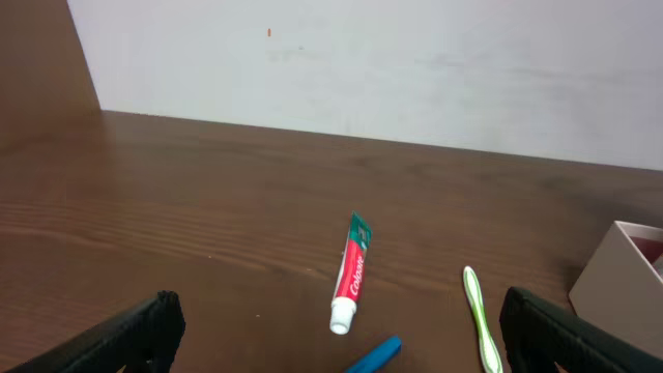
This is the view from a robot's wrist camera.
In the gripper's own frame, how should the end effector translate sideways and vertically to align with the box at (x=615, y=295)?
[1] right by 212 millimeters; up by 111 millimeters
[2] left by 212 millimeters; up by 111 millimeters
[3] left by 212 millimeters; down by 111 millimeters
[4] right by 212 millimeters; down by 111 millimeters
4

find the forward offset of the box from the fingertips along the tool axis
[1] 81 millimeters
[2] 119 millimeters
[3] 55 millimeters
2

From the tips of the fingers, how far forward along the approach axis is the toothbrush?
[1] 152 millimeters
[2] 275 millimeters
1

